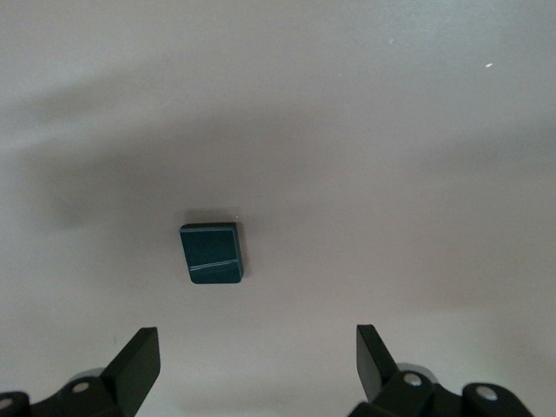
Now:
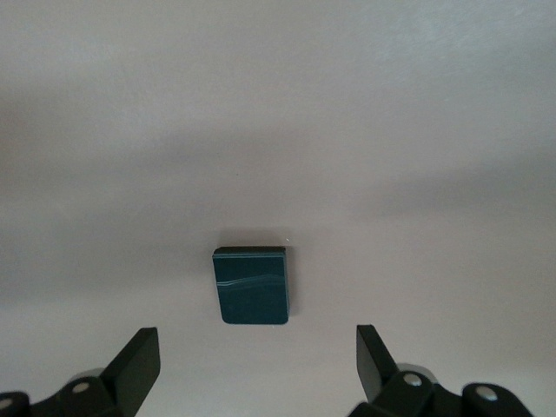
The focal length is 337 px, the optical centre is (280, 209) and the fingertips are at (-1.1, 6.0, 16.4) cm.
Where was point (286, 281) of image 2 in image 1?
[237, 249]
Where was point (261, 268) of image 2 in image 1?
[217, 239]
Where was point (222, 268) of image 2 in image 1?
[188, 240]
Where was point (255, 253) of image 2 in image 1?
[212, 227]
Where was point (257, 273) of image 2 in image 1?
[214, 243]
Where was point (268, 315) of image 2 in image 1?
[226, 277]
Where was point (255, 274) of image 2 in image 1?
[213, 244]
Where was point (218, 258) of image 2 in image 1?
[184, 232]
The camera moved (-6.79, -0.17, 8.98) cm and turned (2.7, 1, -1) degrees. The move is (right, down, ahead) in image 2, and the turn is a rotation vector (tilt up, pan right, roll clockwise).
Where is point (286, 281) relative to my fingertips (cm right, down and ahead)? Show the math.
Same point in image 1: (237, 249)
Lens distortion: small
Corrected for the turn = (237, 249) rotated by (-2.7, -1, 1) degrees = (230, 265)
Disparity in x = 230 - 286 = -56 px
Pixels from centre = 230 - 280 = -50 px
Depth = (focal length * move right - pixels from centre * move ahead) / disparity = (337 * (-6.79) - (-50) * 8.98) / (-56) = (-2288.23 - (-449)) / (-56) = -1839.23 / (-56) = 32.8 cm
Right of the camera = (x - centre x) * depth / focal length = (286 - 280) * 32.8 / 337 = 0.6 cm
Down from the camera = (y - centre y) * depth / focal length = (281 - 209) * 32.8 / 337 = 7.0 cm
From the fingertips = (right, down, depth) - fingertips = (0.6, 7.0, 32.8) - (-1.1, 6.0, 16.4) = (1.7, 1.0, 16.4) cm
Is that point where the fingertips would close? no
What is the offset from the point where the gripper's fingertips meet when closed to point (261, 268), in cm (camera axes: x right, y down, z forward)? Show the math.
Same point in image 1: (217, 239)
Lens distortion: small
Corrected for the turn = (217, 239) rotated by (-2.7, -1, 1) degrees = (210, 254)
Disparity in x = 210 - 261 = -51 px
Pixels from centre = 210 - 280 = -70 px
Depth = (focal length * move right - pixels from centre * move ahead) / disparity = (337 * (-6.79) - (-70) * 8.98) / (-51) = (-2288.23 - (-628.6)) / (-51) = -1659.63 / (-51) = 32.5 cm
Right of the camera = (x - centre x) * depth / focal length = (261 - 280) * 32.5 / 337 = -1.8 cm
Down from the camera = (y - centre y) * depth / focal length = (268 - 209) * 32.5 / 337 = 5.7 cm
From the fingertips = (right, down, depth) - fingertips = (-1.8, 5.7, 32.5) - (-1.1, 6.0, 16.4) = (-0.7, -0.3, 16.1) cm
Is that point where the fingertips would close? no
